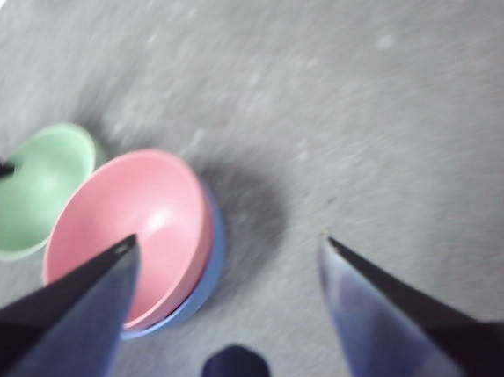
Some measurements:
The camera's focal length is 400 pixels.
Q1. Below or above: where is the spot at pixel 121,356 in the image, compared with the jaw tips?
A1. below

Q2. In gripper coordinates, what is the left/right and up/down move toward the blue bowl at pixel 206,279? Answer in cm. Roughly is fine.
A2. left: 2 cm and down: 11 cm

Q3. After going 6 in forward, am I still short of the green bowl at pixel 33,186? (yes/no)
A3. yes

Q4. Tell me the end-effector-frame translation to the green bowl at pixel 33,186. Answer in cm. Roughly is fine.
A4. left: 23 cm, down: 12 cm and forward: 32 cm

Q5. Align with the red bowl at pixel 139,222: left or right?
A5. left

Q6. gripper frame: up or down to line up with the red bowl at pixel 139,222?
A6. down

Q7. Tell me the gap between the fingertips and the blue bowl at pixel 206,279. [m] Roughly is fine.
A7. 0.18 m

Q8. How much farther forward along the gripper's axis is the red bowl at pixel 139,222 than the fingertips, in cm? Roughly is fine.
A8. 23 cm

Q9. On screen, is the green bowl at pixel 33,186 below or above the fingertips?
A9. above

